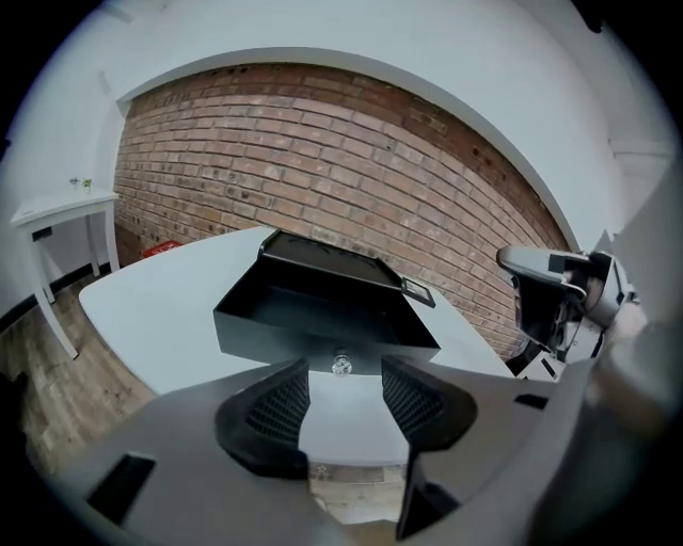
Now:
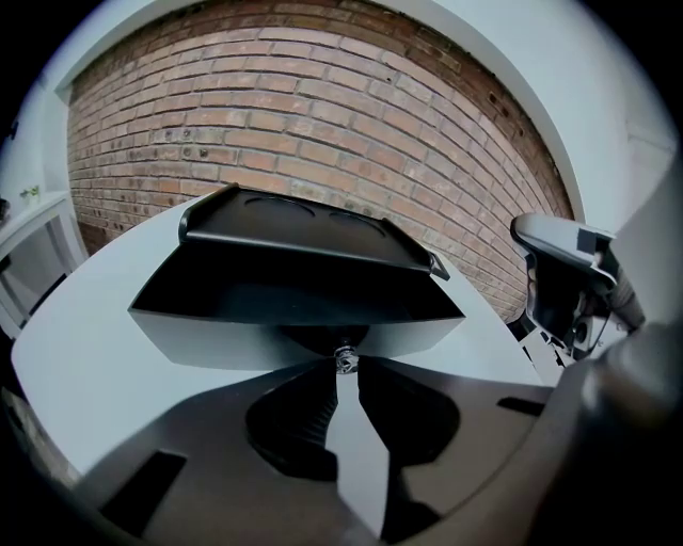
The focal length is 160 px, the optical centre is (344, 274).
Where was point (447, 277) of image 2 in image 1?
[433, 305]
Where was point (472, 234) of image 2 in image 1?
[464, 271]
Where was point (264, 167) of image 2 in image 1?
[292, 214]
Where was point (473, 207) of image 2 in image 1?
[462, 248]
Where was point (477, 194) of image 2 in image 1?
[465, 236]
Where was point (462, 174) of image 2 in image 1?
[450, 220]
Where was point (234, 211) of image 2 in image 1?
[281, 245]
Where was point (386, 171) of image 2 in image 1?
[386, 221]
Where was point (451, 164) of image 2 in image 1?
[440, 213]
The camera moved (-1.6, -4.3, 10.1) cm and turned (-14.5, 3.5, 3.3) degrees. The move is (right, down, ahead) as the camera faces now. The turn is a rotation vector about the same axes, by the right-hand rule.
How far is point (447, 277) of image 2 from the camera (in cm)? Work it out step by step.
Same point in image 1: (433, 305)
Lens distortion: too large to triangulate
Depth ≈ 35.5 cm
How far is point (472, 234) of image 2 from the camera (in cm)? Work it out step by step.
Same point in image 1: (464, 271)
Lens distortion: too large to triangulate
Depth ≈ 54.6 cm
